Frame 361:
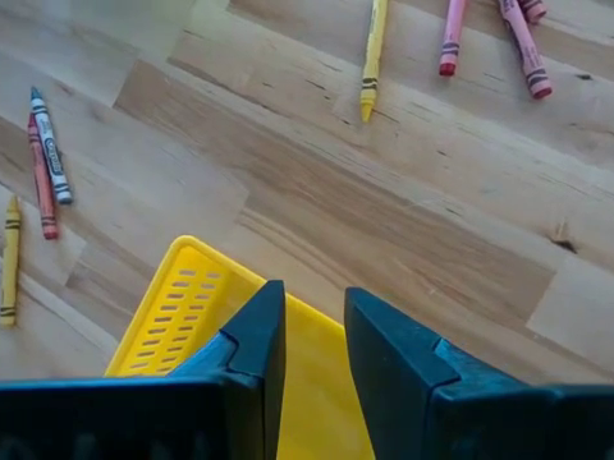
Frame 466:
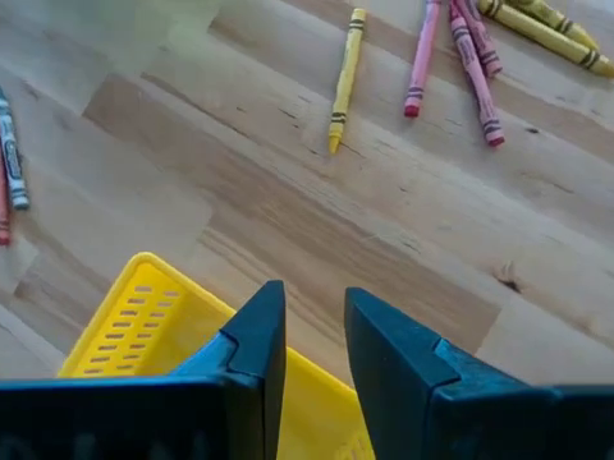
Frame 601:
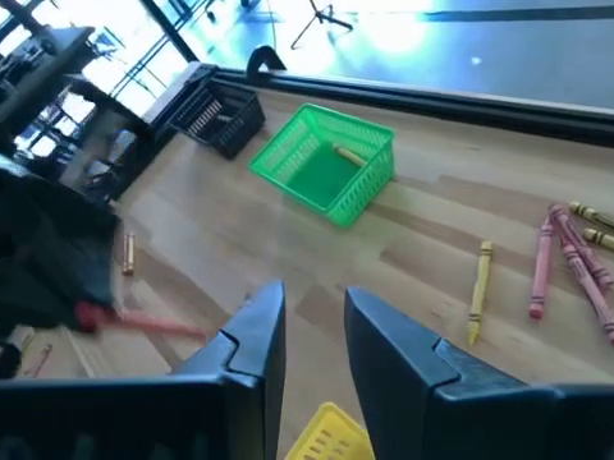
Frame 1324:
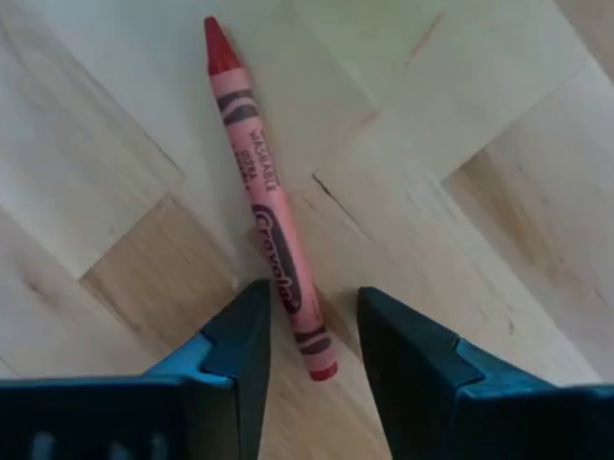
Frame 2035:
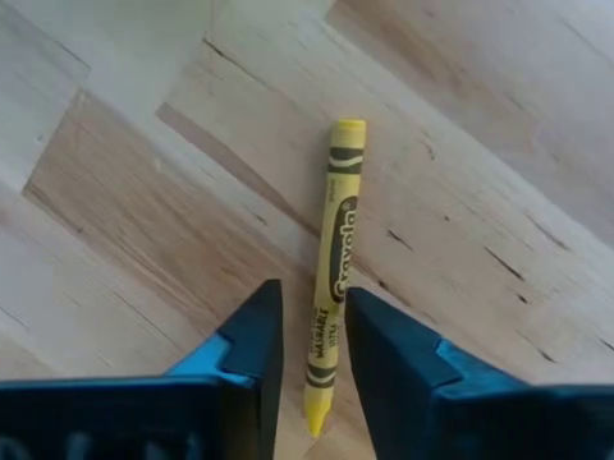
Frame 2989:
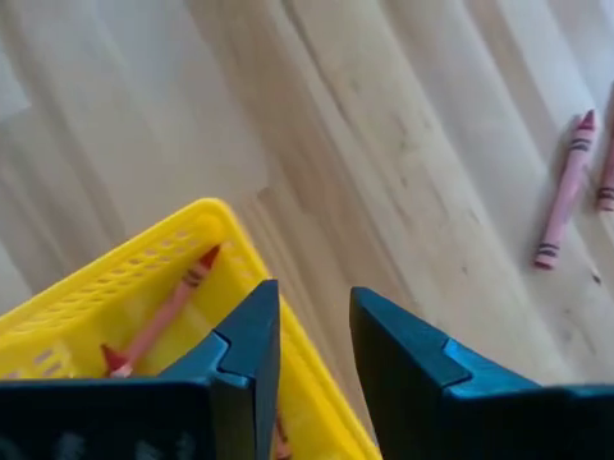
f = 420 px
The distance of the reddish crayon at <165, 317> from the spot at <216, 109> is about 105 mm.
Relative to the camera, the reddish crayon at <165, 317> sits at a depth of 193 mm.
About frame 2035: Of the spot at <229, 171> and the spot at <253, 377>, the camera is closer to the spot at <253, 377>.
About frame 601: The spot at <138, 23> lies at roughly 2921 mm from the camera.
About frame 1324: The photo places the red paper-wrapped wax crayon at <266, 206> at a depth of 103 mm.
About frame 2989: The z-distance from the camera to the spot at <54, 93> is 192 mm.
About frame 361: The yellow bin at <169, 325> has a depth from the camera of 224 mm.
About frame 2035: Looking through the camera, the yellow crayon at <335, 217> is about 110 mm away.
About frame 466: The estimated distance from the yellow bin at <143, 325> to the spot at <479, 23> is 261 mm.
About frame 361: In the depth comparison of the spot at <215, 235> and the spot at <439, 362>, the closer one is the spot at <439, 362>.
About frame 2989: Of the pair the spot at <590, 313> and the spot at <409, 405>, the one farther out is the spot at <590, 313>.
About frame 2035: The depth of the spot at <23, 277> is 125 mm.
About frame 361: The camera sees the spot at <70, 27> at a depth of 289 mm.
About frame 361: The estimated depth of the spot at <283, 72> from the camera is 257 mm.
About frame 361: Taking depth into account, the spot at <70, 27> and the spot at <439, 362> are 338 mm apart.
